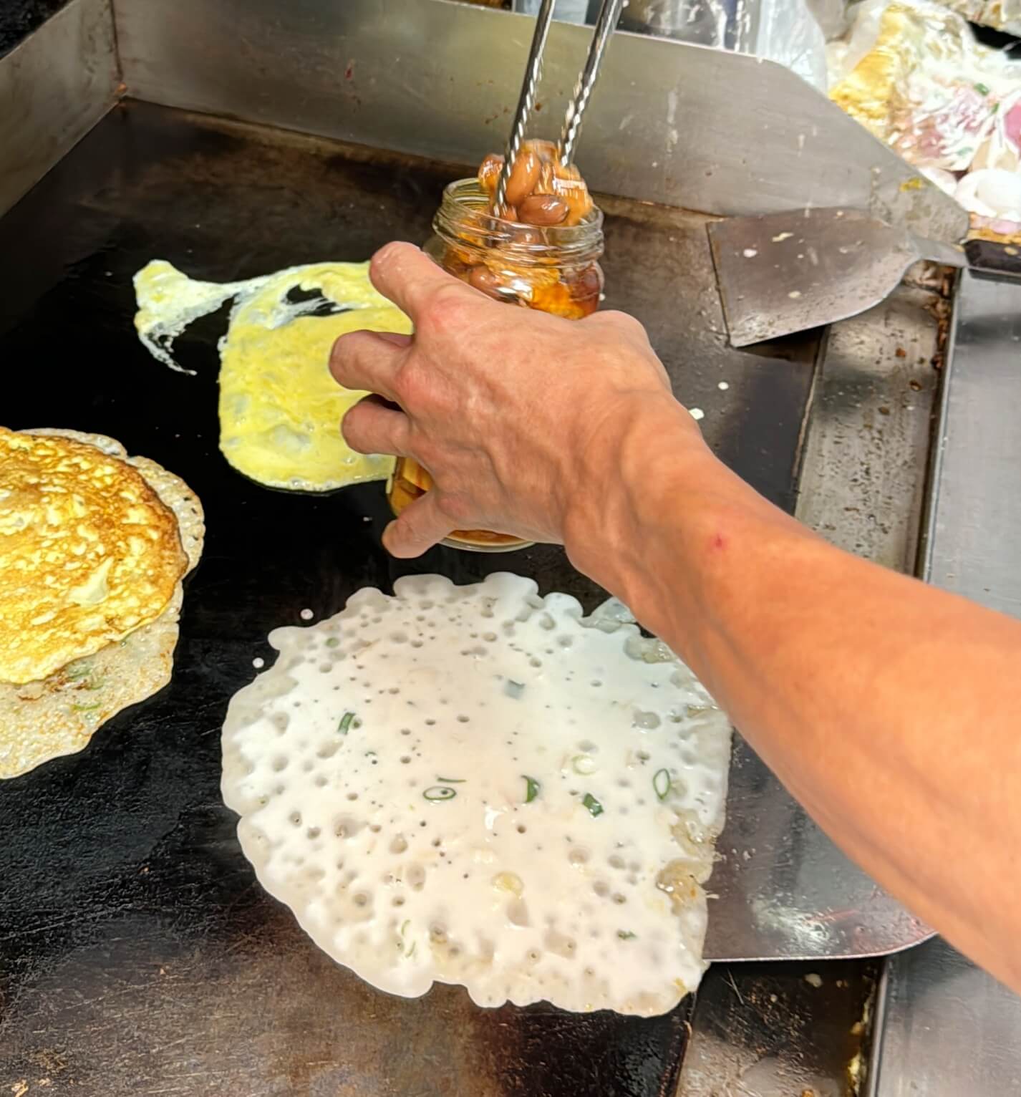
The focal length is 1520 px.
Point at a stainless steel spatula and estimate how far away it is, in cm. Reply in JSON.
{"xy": [810, 269], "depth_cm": 84.8}
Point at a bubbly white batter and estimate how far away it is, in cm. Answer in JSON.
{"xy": [486, 793], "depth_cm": 60.4}
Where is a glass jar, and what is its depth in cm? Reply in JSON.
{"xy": [505, 281], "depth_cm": 61.3}
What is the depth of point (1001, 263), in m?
0.853
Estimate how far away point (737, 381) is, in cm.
79.8
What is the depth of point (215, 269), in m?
0.833
